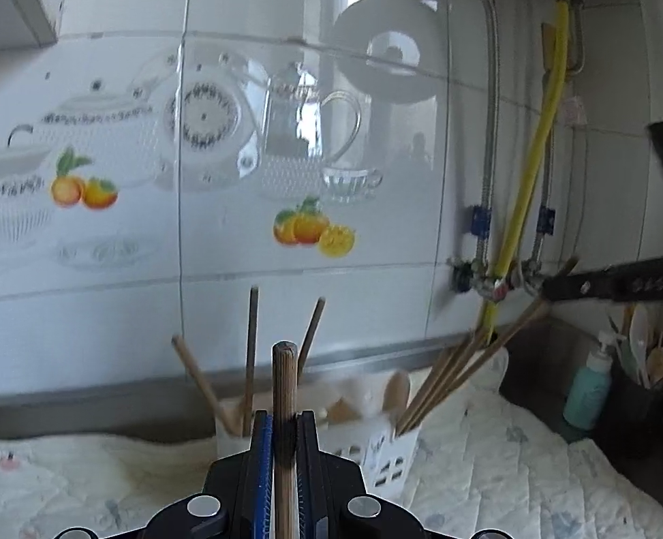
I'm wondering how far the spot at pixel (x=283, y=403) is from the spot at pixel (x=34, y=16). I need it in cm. 32.7
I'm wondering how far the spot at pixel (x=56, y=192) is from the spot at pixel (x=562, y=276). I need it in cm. 42.7
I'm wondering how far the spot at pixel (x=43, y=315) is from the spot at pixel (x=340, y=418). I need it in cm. 31.4
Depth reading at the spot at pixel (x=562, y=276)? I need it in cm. 26.5
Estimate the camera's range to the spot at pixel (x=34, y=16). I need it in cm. 21.5
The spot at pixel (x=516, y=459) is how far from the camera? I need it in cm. 48.2
